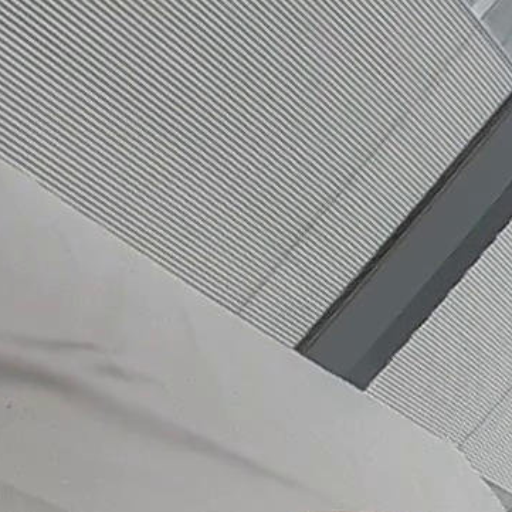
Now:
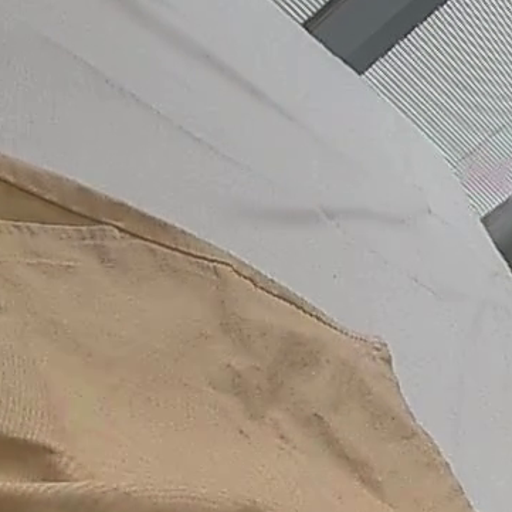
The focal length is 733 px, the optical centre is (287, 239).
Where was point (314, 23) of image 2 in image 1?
[311, 340]
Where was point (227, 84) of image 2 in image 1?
[216, 464]
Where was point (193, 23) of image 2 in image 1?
[175, 394]
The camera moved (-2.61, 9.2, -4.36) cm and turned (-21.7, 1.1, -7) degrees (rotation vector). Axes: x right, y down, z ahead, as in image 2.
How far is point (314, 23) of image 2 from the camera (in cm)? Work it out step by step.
In image 1: (311, 340)
Lens distortion: too large to triangulate
Depth by eye ≈ 150.8 cm
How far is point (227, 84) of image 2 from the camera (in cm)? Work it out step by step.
In image 1: (216, 464)
Lens distortion: too large to triangulate
Depth by eye ≈ 69.7 cm
